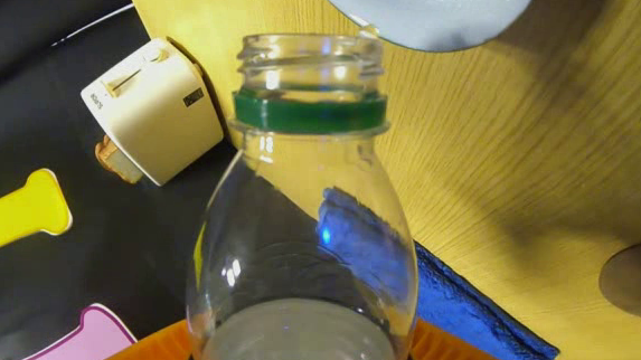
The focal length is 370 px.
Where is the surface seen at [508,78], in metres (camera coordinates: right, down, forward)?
(0.083, -0.048, 0.136)

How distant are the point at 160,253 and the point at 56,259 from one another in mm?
167

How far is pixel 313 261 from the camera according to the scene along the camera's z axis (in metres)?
0.077

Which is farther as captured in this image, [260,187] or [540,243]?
[540,243]

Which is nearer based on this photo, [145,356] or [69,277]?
[145,356]

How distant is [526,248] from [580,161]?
9.4 centimetres

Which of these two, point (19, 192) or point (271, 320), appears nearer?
point (271, 320)

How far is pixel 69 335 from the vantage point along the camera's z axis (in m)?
0.319

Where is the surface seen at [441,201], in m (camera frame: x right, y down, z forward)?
(0.086, 0.019, 0.246)

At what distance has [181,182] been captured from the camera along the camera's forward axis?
51.4 cm

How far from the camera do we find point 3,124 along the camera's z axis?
16.80 inches

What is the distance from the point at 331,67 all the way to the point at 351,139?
1.8 centimetres

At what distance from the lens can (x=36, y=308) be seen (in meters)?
0.357

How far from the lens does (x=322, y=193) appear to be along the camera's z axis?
7.7 cm

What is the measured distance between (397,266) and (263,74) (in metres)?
0.059

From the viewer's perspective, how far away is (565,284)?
0.189m

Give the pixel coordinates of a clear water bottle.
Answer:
(302,234)

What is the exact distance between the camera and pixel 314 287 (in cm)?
7.7
